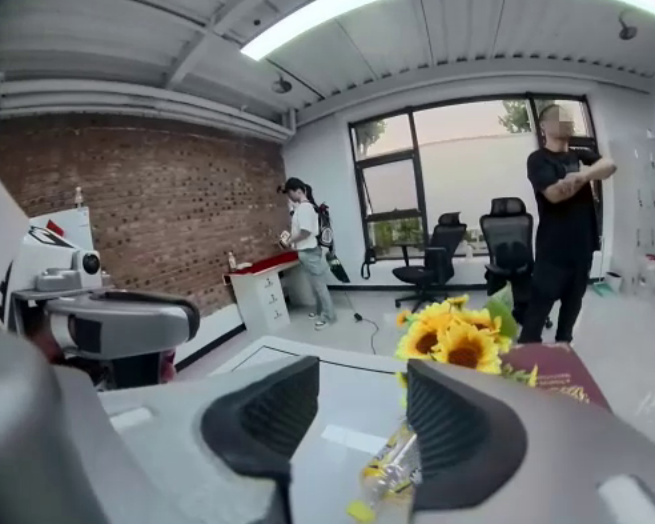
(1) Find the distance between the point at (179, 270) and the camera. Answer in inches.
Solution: About 73.7 inches from the camera.
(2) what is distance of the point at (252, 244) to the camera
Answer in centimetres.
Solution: 266.9 centimetres, roughly.
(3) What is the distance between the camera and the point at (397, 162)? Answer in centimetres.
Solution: Around 255.4 centimetres.
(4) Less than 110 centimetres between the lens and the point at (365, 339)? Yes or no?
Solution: no
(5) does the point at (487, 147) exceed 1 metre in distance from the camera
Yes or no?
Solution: yes
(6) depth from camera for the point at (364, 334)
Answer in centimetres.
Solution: The camera is 189.6 centimetres from the point at (364, 334).
